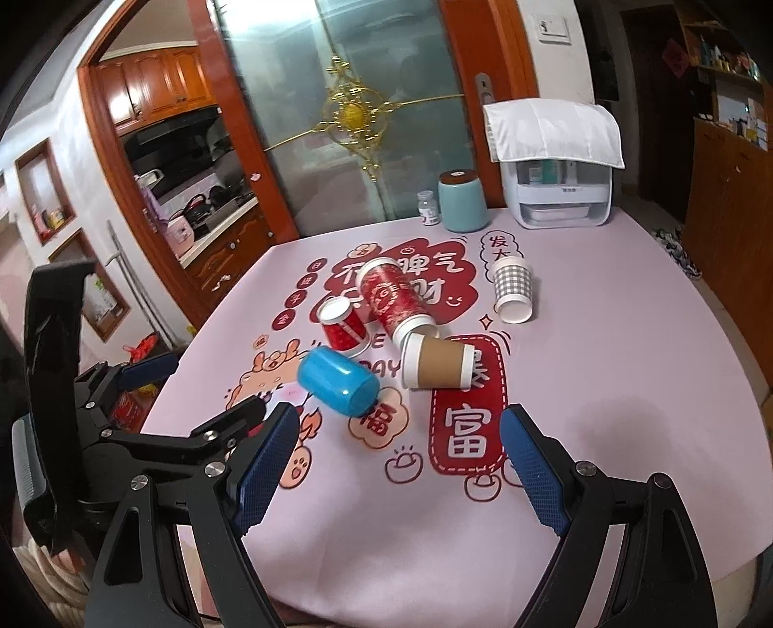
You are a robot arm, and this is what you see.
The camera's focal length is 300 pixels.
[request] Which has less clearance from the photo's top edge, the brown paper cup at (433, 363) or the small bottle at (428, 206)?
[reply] The small bottle.
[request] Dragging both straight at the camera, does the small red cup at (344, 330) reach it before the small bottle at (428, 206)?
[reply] Yes.
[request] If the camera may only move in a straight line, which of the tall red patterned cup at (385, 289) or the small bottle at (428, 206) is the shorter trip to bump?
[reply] The tall red patterned cup.
